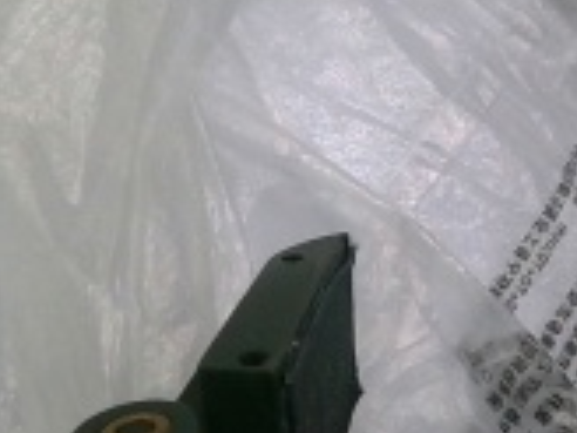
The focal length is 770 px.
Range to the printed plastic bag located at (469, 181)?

Approximately 162 millimeters

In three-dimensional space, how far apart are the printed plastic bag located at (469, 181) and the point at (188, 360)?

Approximately 70 millimeters

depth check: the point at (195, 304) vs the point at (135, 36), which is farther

The point at (135, 36)

